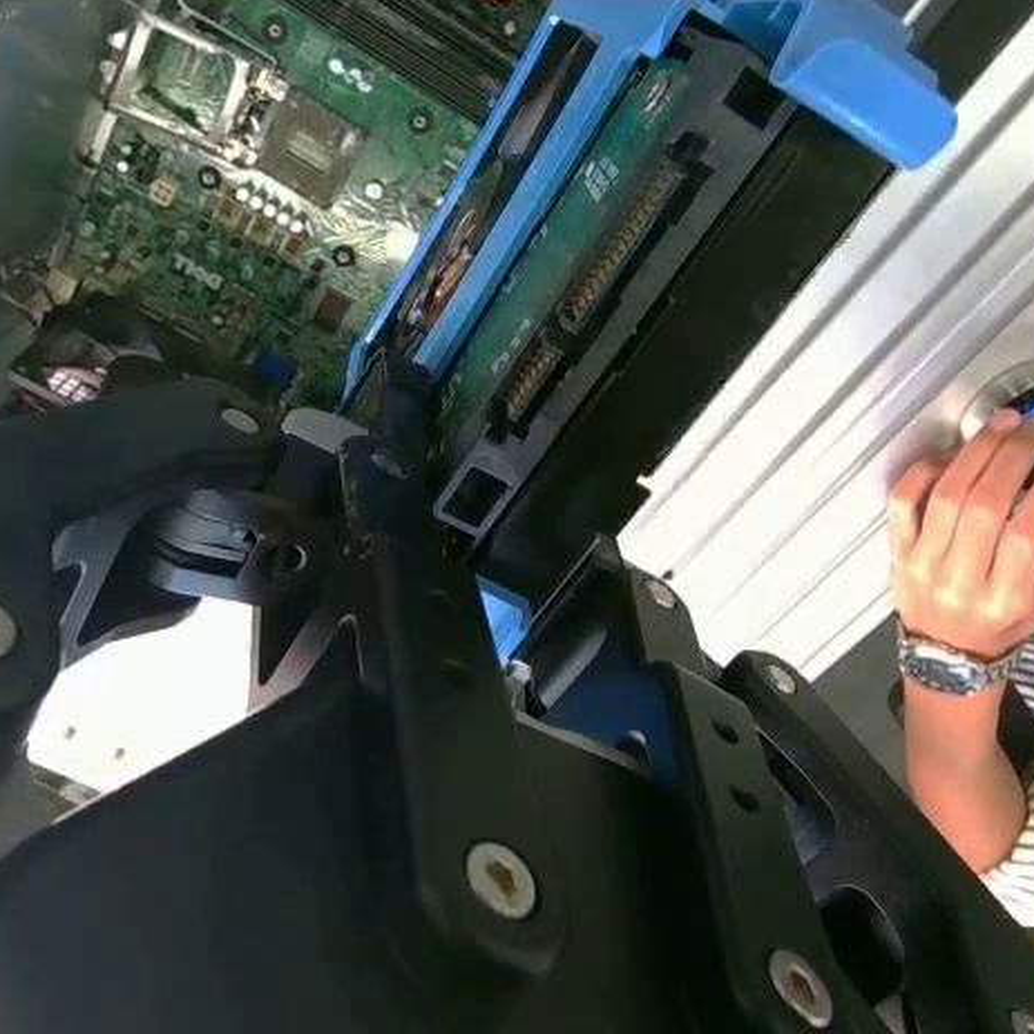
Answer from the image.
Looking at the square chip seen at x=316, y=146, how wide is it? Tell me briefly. The square chip seen at x=316, y=146: about 0.042 metres.
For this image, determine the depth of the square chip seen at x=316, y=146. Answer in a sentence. It's roughly 0.419 metres from the lens.
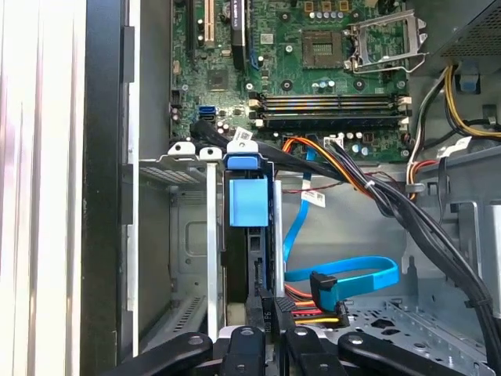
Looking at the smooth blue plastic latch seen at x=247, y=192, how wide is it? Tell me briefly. The smooth blue plastic latch seen at x=247, y=192: about 0.021 metres.
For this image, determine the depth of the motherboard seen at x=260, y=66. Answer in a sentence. It's roughly 0.321 metres from the lens.
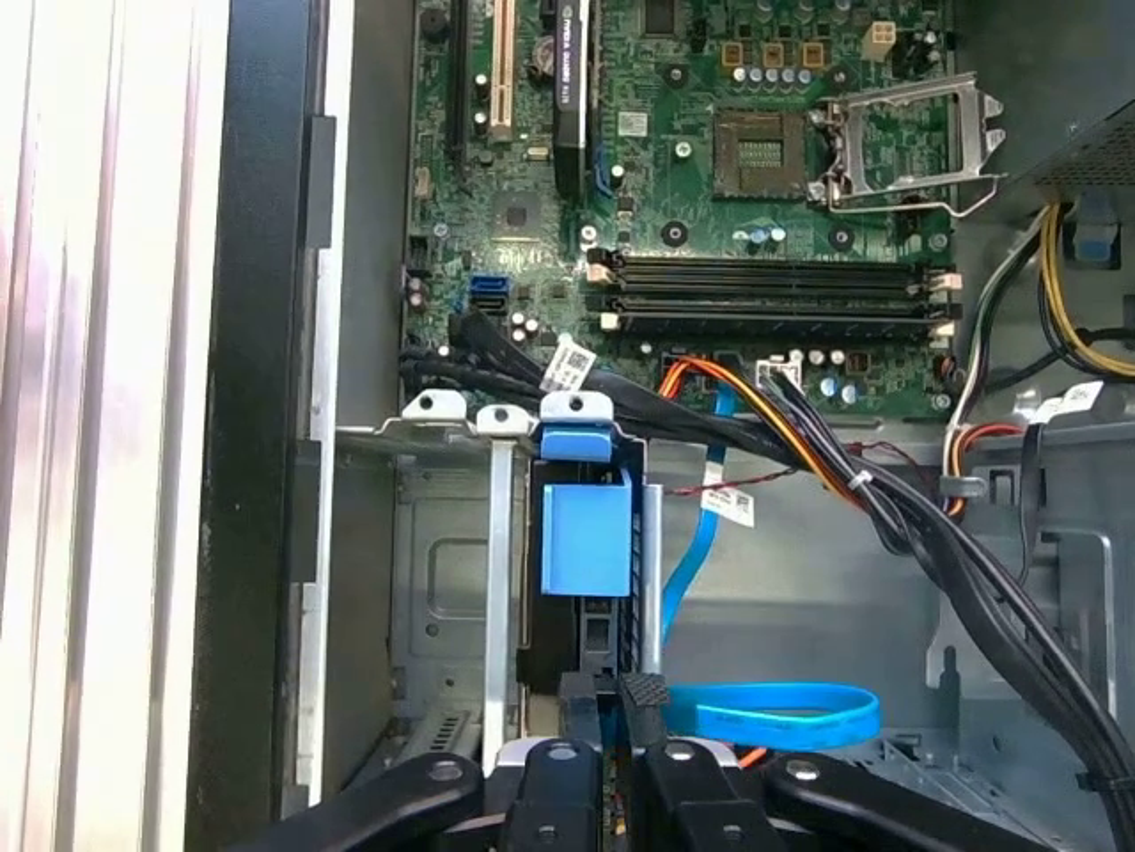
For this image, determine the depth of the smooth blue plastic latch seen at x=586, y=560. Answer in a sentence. It's roughly 0.167 metres from the lens.
